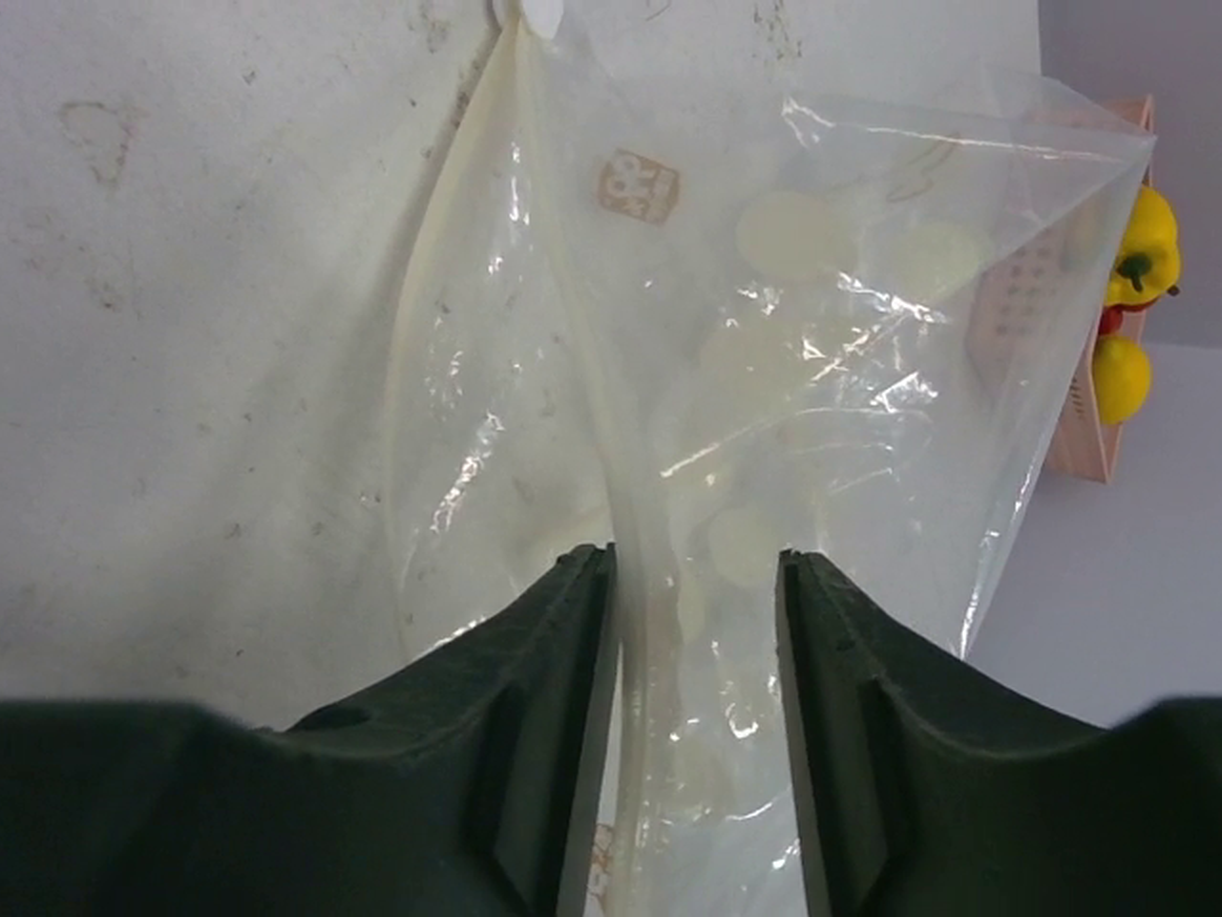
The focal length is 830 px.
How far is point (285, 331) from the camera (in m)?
0.16
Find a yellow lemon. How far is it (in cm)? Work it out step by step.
Position in the image: (1119, 367)
Edges: (1121, 337), (1121, 421)
Size in the image = 421 − 337 = 84 px
Real size ≈ 6.8 cm
Distance from the camera = focal length × real size ÷ size in the image = 830 × 6.8 ÷ 84 = 67.2 cm
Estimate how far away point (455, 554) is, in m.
0.21
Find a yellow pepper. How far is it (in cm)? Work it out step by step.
Position in the image: (1148, 253)
Edges: (1140, 304), (1158, 193)
Size in the image = √((1158 − 1140)² + (304 − 193)²) = 112 px
Real size ≈ 7.4 cm
Distance from the camera = focal length × real size ÷ size in the image = 830 × 7.4 ÷ 112 = 54.8 cm
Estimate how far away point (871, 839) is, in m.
0.07
